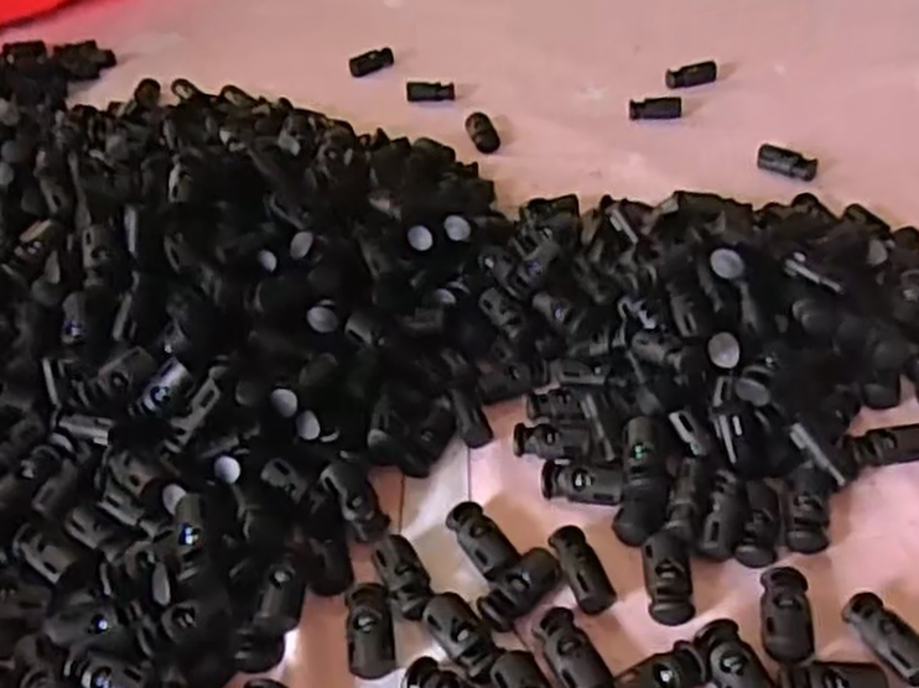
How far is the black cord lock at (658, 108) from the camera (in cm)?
49.6
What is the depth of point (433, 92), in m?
0.529
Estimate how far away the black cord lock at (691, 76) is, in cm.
52.2
